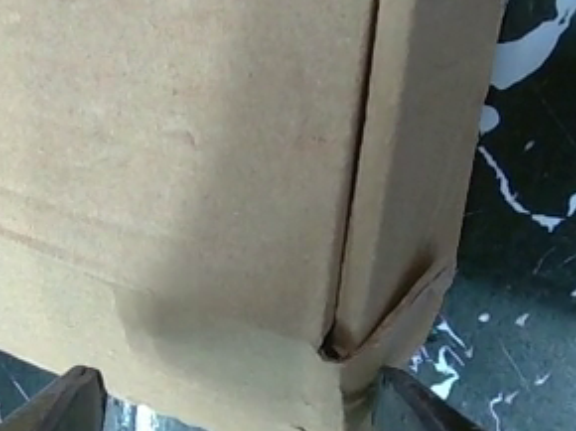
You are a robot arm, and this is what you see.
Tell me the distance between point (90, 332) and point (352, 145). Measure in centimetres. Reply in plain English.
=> Taking depth into account, point (90, 332) and point (352, 145) are 7.8 centimetres apart.
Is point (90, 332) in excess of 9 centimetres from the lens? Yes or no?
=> Yes
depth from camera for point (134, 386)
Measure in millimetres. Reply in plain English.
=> The camera sees point (134, 386) at a depth of 167 millimetres.
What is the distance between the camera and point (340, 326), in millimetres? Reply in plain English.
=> The camera sees point (340, 326) at a depth of 128 millimetres.
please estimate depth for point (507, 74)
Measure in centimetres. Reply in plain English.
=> The depth of point (507, 74) is 15.8 centimetres.
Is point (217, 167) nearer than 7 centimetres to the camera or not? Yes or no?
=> No
